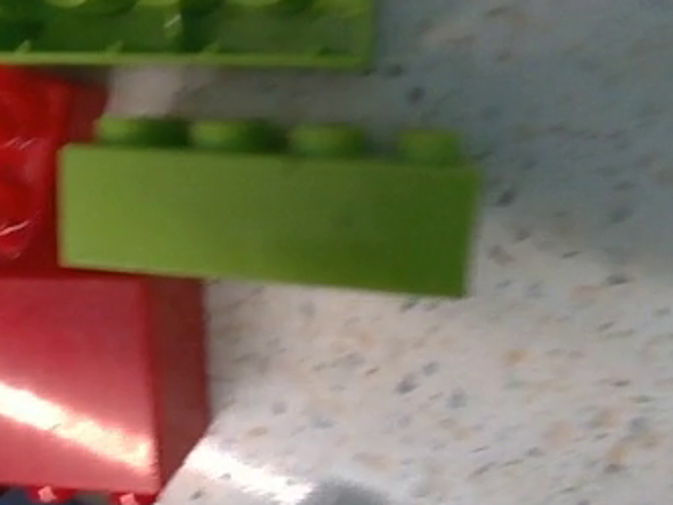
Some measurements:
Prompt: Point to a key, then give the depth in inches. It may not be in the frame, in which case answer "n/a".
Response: n/a

Prompt: Locate any red legos and estimate the distance from the camera (inches). It may not be in the frame, in which case answer "n/a".
Response: (86, 382), 5.2in

Prompt: Does this frame include the lime green brick?
Response: Yes

